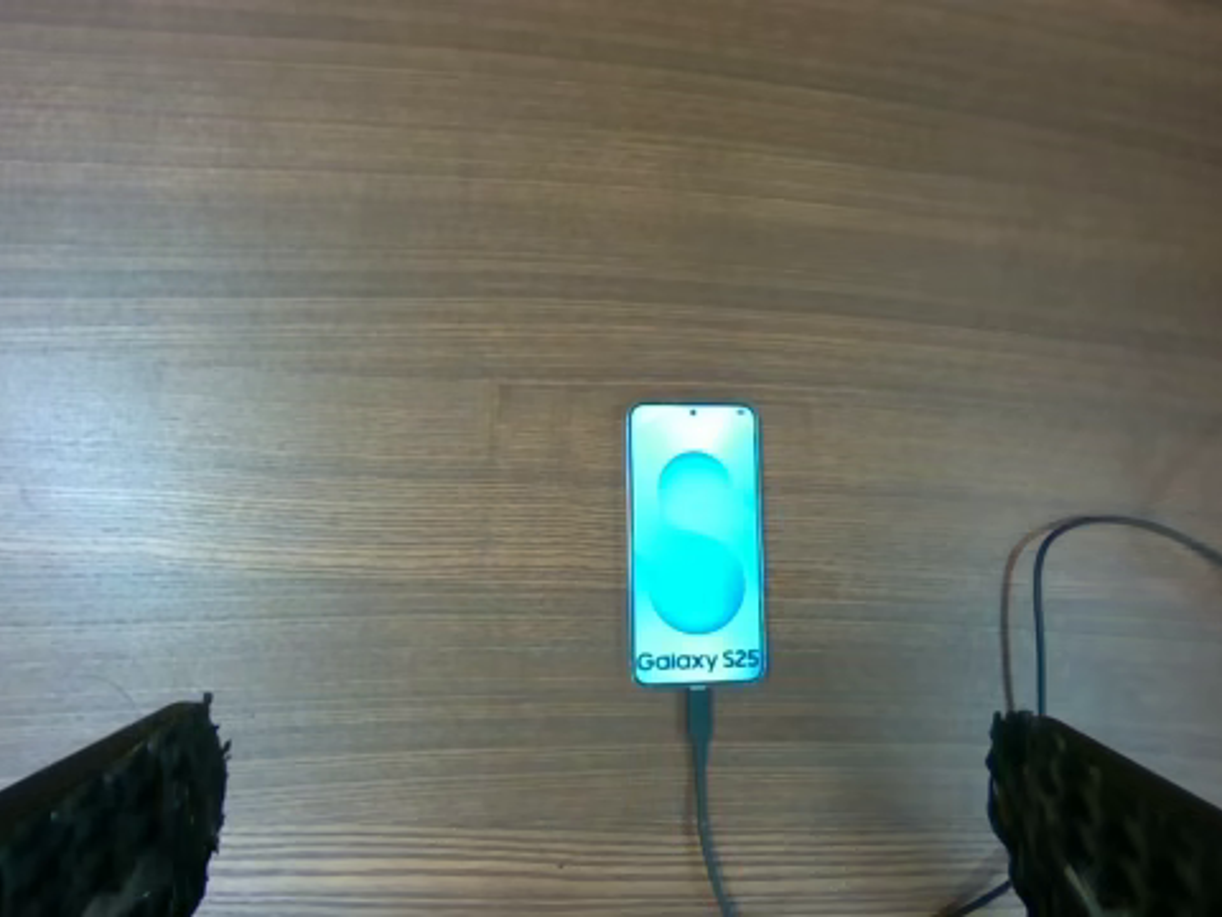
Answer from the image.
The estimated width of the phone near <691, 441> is 7.0 cm.
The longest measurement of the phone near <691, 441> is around 14.4 cm.
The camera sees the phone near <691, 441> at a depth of 43.7 cm.
